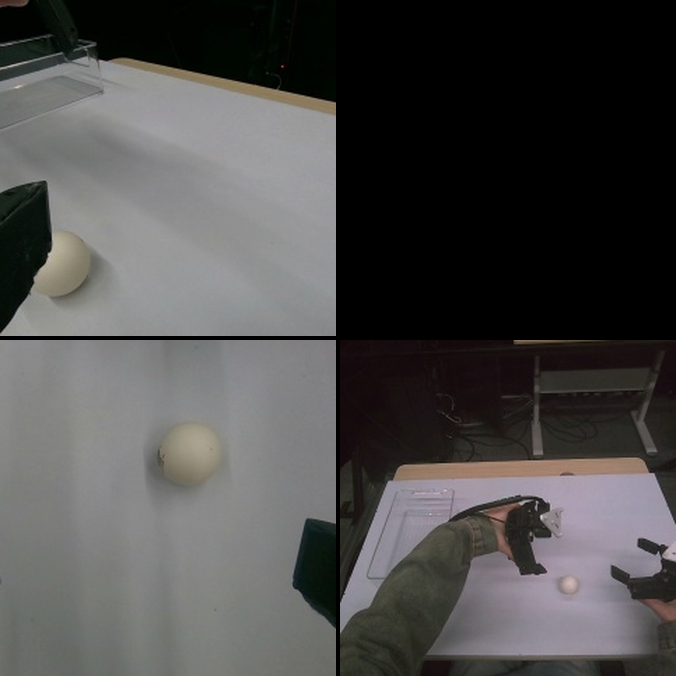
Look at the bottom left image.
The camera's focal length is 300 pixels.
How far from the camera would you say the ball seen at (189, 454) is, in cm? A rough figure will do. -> Estimated at 19 cm.
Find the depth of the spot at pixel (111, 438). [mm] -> I'd say 224 mm.
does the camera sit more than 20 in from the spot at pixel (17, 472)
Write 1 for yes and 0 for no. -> 0
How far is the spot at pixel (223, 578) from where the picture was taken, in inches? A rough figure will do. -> Roughly 8 in from the viewpoint.
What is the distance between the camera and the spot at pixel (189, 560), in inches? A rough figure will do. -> 8 in.
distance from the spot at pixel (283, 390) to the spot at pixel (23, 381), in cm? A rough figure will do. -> Around 20 cm.
